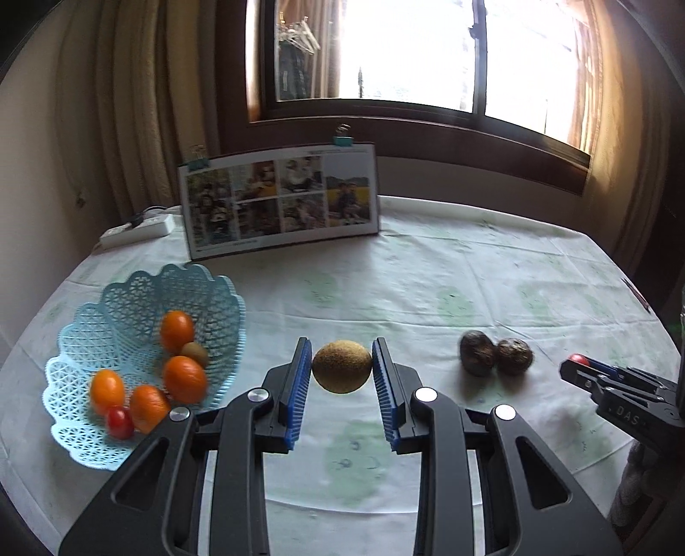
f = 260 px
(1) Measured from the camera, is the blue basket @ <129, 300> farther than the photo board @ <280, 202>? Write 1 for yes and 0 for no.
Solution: 0
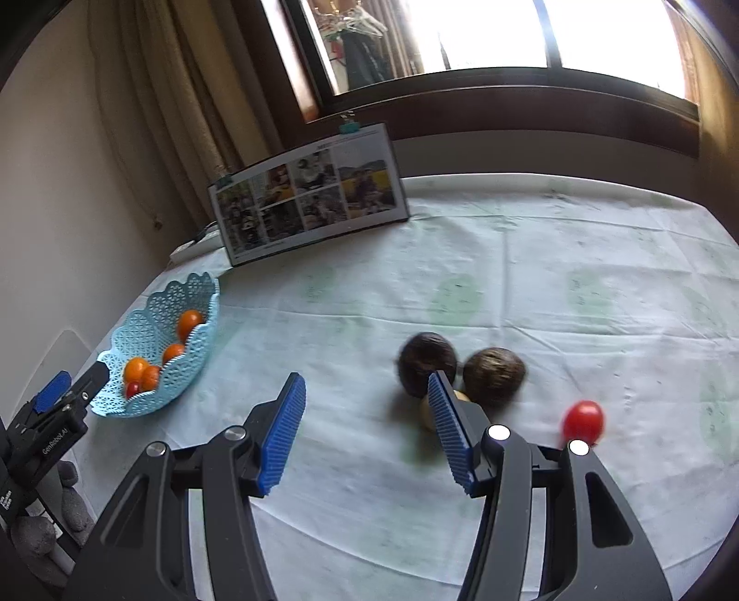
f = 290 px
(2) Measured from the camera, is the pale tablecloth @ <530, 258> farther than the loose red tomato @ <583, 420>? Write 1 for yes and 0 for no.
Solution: 1
